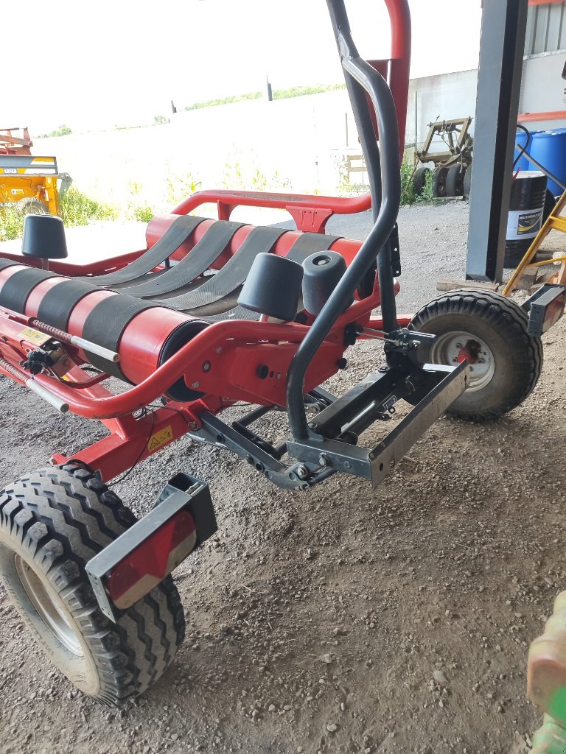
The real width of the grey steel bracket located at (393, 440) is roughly 0.39 m.
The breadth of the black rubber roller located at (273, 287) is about 0.26 m.
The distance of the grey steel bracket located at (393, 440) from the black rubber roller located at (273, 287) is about 0.82 m.
